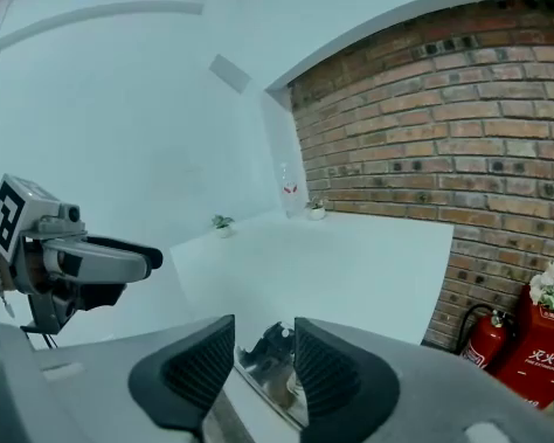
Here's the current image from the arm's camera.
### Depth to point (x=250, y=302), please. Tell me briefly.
The estimated depth of point (x=250, y=302) from the camera is 0.288 metres.

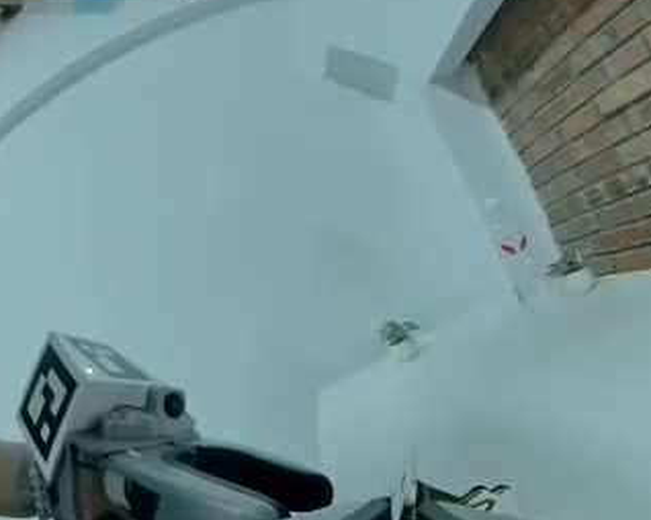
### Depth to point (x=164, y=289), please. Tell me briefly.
The estimated depth of point (x=164, y=289) from the camera is 0.868 metres.

